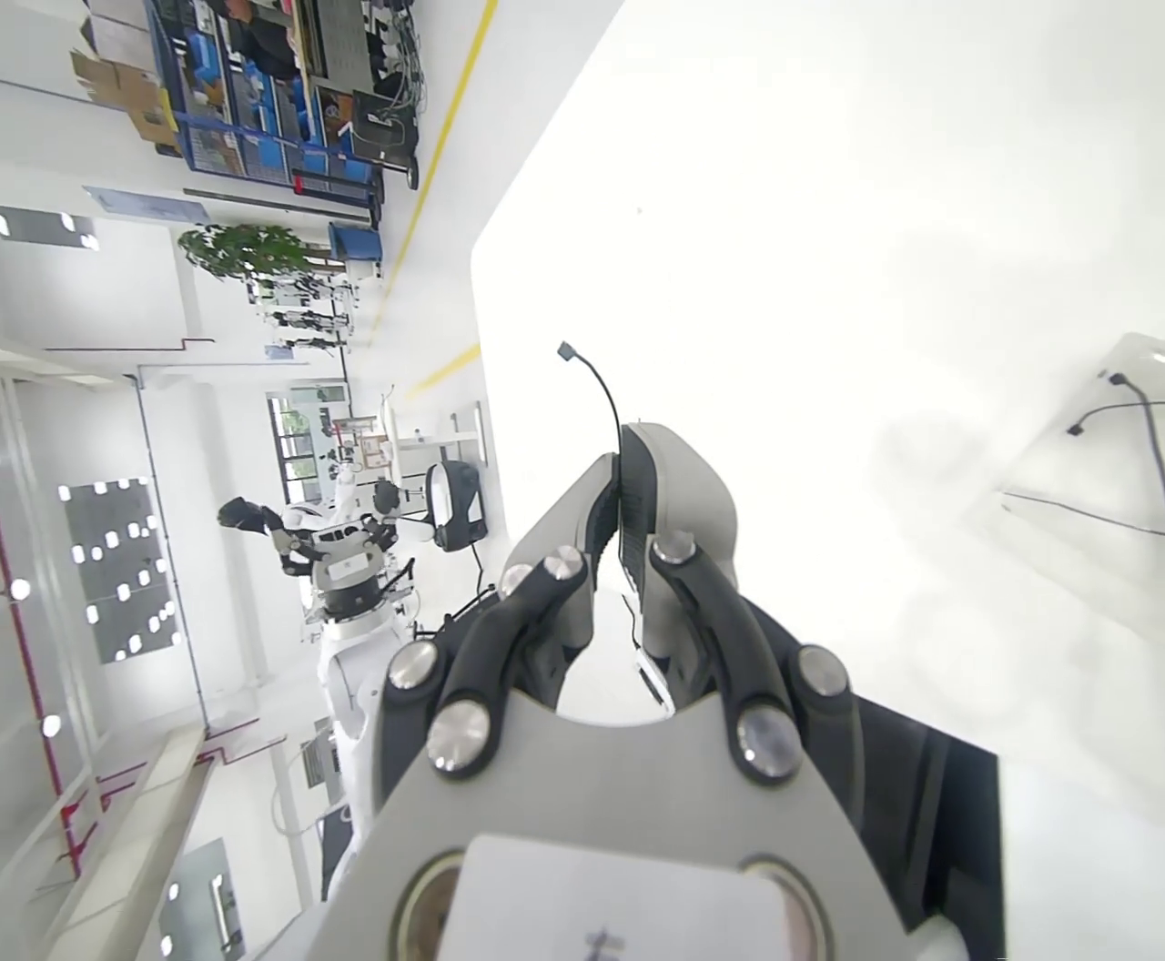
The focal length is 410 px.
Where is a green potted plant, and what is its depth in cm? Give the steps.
Pixel: (244, 251)
Edges: (248, 225), (248, 278)
Size in the image = 278 - 225 = 53 px
True size ≈ 57.3 cm
Distance = focal length · true size / size in the image = 410 · 57.3 / 53 = 443.3 cm
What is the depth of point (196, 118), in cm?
346.7
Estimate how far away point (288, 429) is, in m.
5.549
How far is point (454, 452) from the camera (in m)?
3.422
